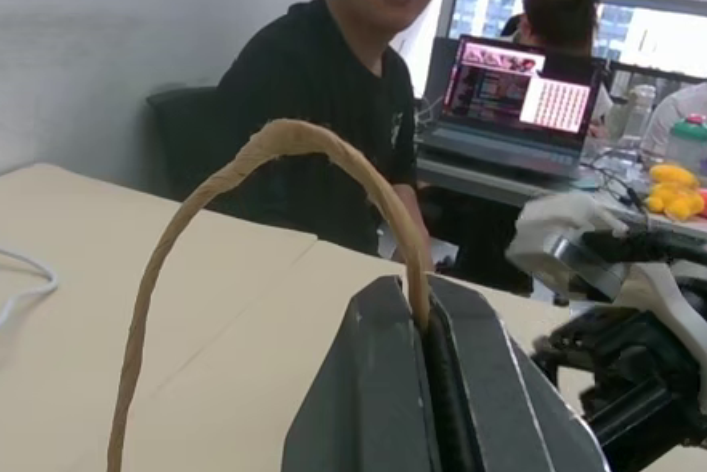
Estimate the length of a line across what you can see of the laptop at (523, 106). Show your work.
Real size ≈ 31.4 cm
Edge pixels: (446, 89), (589, 121)
Size in the image = √((589 − 446)² + (121 − 89)²) = 147 px
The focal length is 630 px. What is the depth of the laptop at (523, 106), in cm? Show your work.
Depth = focal length × real size ÷ size in the image = 630 × 31.4 ÷ 147 = 134.6 cm
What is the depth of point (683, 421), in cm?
25.1
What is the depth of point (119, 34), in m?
0.950
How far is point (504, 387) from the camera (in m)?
0.067
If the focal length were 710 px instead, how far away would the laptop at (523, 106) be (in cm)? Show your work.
Depth = focal length × real size ÷ size in the image = 710 × 31.4 ÷ 147 = 151.7 cm
